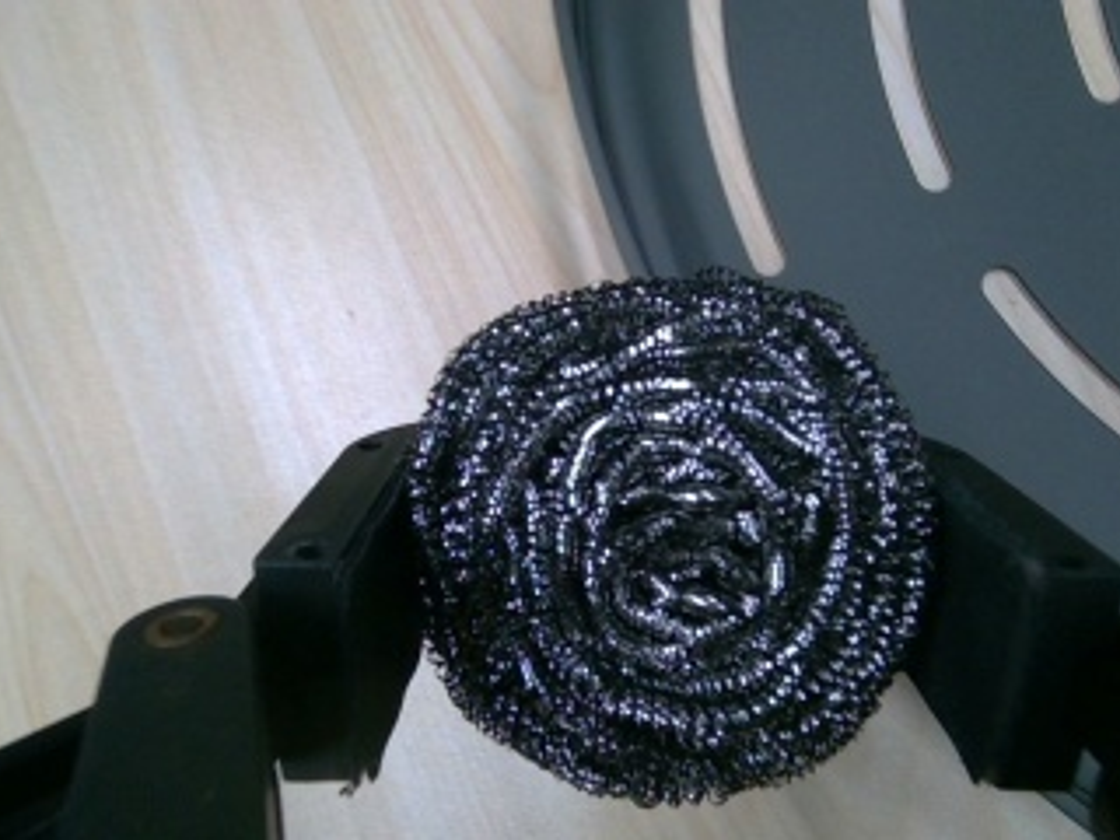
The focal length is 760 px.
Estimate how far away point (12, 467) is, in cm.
19.4
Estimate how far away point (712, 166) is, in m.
0.173
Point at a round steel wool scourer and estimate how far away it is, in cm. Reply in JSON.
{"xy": [670, 481], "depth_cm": 6.3}
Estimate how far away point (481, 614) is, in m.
0.066
